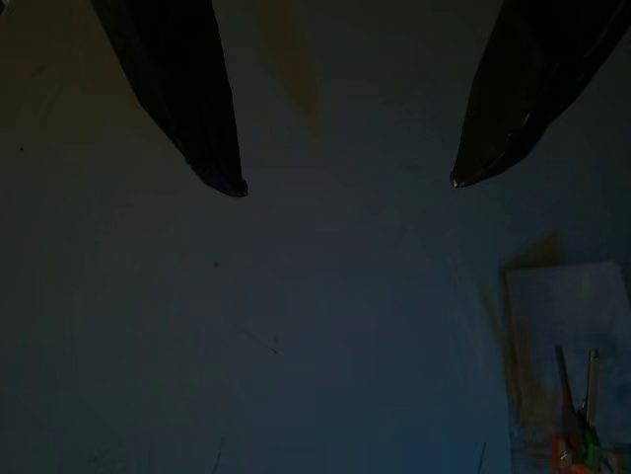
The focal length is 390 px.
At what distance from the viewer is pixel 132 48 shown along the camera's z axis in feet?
0.21

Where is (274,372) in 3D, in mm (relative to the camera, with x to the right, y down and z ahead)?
(-19, 62, 188)

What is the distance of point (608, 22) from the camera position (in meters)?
0.06

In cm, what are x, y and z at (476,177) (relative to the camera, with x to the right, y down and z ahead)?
(4.2, -1.7, 10.2)

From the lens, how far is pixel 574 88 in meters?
0.07

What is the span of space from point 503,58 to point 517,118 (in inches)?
0.51

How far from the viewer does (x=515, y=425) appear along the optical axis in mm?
188

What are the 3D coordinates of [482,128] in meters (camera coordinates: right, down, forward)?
(0.039, -0.026, 0.092)

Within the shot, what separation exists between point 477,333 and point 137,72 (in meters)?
0.18

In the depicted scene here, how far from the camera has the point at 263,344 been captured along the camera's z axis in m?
0.19

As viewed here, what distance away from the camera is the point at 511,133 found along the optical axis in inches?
3.25

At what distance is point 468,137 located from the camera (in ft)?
0.32

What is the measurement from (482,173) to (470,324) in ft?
0.39

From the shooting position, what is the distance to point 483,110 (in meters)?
0.09

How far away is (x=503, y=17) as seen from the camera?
0.08 m
